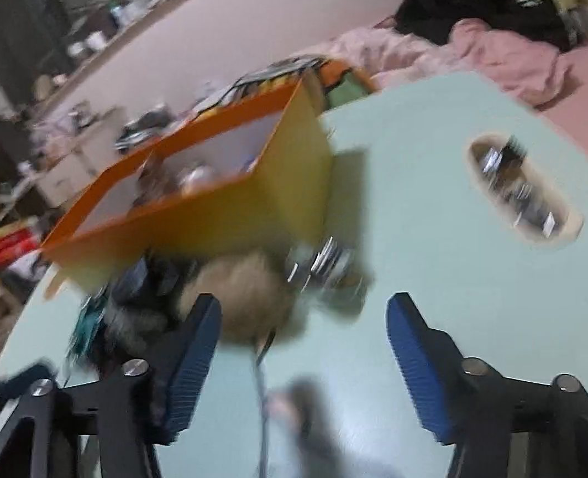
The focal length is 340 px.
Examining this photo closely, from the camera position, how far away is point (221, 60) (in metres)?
1.307

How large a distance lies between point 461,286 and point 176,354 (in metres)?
0.120

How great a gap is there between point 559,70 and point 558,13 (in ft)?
1.209

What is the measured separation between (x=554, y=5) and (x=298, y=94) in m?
0.986

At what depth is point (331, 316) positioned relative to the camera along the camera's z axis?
0.160 meters

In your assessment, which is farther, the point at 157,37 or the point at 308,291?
the point at 157,37

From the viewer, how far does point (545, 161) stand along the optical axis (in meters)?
0.159

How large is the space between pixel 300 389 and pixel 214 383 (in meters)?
0.049

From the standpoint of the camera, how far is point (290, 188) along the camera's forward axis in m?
0.173

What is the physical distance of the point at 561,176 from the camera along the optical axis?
14.6 cm

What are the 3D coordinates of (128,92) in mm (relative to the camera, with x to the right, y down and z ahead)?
(-836, -715, 1432)

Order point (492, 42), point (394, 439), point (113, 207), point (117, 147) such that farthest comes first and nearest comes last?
point (117, 147)
point (492, 42)
point (113, 207)
point (394, 439)

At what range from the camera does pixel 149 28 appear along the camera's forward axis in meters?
1.217

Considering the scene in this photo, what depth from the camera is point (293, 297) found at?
17.8 cm

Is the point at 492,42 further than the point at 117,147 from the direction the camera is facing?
No

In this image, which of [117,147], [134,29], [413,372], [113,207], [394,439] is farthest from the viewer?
[117,147]

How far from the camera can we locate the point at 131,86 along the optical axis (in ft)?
4.630

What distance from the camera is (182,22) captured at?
1.202 m

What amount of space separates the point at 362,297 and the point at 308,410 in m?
0.060

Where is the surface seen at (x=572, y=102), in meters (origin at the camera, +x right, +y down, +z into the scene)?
(0.522, -0.242, 0.433)

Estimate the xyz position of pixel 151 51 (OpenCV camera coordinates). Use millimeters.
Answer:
(-668, -849, 1292)

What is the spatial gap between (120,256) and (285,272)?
0.396 ft

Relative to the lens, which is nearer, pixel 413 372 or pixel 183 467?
pixel 413 372
